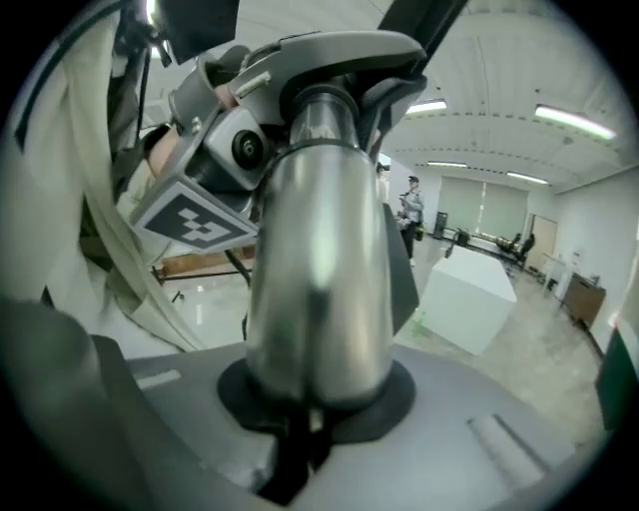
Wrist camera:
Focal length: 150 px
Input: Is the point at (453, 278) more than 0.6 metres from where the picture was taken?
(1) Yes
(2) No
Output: 1
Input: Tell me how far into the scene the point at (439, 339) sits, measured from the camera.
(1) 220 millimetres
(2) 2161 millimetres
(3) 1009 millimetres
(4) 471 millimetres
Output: 3
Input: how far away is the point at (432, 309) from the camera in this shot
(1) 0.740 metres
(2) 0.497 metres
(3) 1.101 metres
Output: 3
